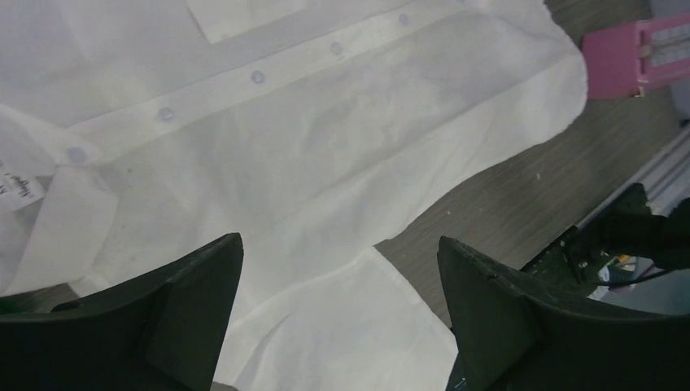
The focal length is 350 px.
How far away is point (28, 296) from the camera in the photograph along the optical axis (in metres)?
0.269

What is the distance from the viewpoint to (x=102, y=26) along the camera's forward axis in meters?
0.275

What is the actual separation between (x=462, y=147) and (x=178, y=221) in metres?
0.303

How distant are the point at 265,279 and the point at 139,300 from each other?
0.260 metres

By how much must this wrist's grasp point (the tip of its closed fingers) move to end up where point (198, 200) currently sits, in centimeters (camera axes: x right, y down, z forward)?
(-12.5, -1.5, 15.6)

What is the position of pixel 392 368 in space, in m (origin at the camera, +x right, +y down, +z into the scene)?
(0.053, 0.191, 0.388)

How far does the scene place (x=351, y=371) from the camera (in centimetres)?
36.4

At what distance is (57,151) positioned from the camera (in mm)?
264

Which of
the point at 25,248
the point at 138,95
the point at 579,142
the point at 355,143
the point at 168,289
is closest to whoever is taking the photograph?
the point at 168,289

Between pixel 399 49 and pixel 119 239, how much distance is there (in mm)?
326

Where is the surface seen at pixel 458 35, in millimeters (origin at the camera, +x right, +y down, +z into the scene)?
(133, -188, 409)

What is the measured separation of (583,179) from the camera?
519 millimetres

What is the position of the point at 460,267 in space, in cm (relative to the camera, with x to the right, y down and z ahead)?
(3.9, 2.4, 11.9)

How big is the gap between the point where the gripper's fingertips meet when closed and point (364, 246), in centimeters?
21.3

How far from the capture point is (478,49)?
1.373 ft

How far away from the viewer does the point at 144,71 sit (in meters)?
0.286

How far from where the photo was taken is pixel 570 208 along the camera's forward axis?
1.673ft

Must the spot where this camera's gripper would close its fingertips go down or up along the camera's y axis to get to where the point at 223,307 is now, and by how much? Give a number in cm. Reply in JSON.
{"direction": "down", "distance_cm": 2.1}

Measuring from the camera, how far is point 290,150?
0.335 metres

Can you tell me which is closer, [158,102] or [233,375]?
[158,102]

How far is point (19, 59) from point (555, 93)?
1.787 feet

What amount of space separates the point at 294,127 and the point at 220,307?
240 millimetres

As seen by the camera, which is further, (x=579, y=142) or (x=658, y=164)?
(x=658, y=164)

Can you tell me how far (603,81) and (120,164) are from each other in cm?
59.6

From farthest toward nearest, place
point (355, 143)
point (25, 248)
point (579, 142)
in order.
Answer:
point (579, 142), point (355, 143), point (25, 248)

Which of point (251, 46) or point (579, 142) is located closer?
point (251, 46)

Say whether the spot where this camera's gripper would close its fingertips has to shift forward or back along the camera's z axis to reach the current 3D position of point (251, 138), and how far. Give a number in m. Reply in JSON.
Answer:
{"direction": "forward", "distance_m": 0.172}
